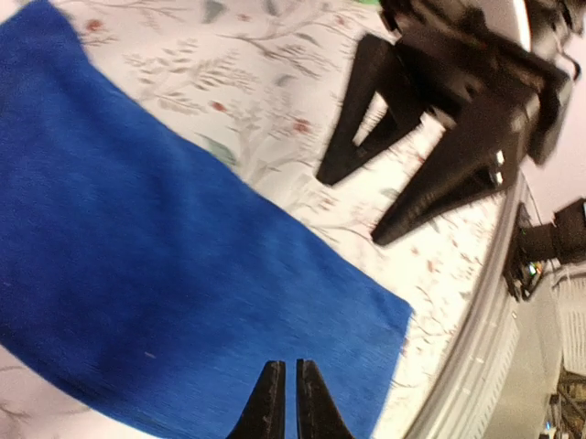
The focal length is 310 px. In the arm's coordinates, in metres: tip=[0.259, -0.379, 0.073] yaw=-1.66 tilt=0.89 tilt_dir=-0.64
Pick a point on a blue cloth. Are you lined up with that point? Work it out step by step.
Blue cloth: pixel (156, 281)
Spot straight below the gripper: (225, 348)
Gap right in the picture ≈ -0.036 m
Gap up in the picture ≈ 0.031 m
Picture right, in the arm's axes = (cos(yaw), sin(yaw)) = (cos(-1.66), sin(-1.66)) = (-0.089, -0.996)
Picture up, in the arm's axes = (-sin(yaw), cos(yaw)) = (0.996, -0.089)
Move = gap right × picture right + gap up × picture up = -0.036 × (-0.089, -0.996) + 0.031 × (0.996, -0.089) = (0.034, 0.033) m
New position = tip + move = (0.259, -0.379) + (0.034, 0.033) = (0.293, -0.346) m
Length of the move = √(0.034² + 0.033²) = 0.047 m
Lined up (within 0.02 m)? 0.047 ≥ 0.02, so no
